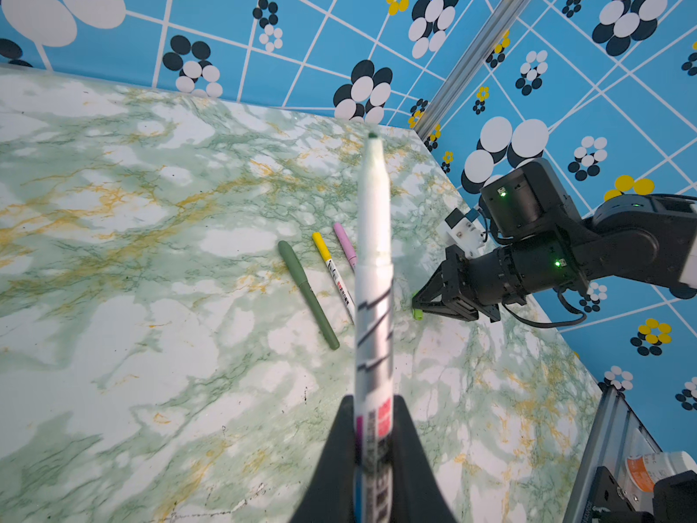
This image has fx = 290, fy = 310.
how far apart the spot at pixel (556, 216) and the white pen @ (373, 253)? About 28.0 cm
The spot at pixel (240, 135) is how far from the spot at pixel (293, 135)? About 9.4 cm
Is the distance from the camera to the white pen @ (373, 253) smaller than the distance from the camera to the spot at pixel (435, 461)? Yes
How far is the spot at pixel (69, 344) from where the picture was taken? About 24.5 cm
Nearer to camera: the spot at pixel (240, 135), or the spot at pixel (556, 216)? The spot at pixel (556, 216)
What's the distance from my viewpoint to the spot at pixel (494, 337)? About 48.2 cm
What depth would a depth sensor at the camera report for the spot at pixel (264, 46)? About 45.9 cm
